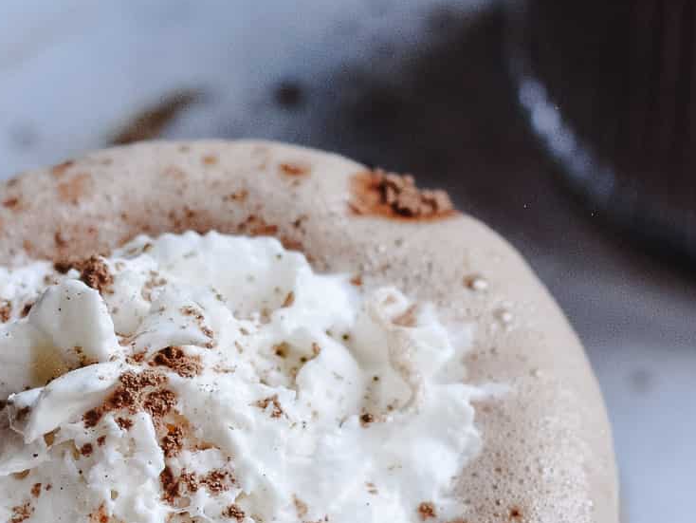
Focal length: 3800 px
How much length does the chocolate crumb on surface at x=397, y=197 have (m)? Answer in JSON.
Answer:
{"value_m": 0.012}
